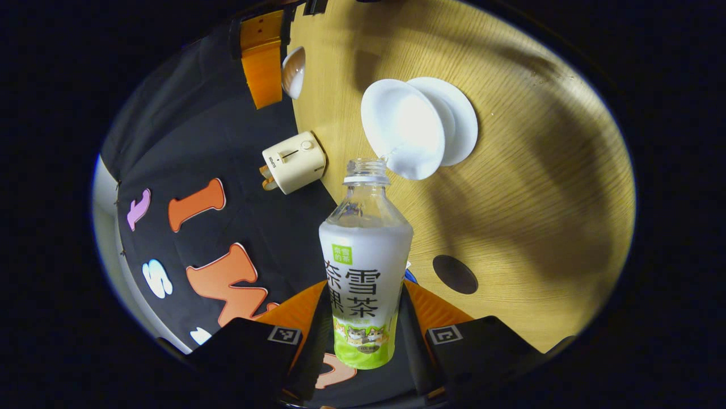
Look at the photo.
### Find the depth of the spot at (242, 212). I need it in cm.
60.9

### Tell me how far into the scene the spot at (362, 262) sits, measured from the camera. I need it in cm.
9.4

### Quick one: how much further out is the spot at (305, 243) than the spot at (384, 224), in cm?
54.9

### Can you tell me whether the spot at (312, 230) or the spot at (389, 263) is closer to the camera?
spot at (389, 263)

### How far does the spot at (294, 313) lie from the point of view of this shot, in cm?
8.7

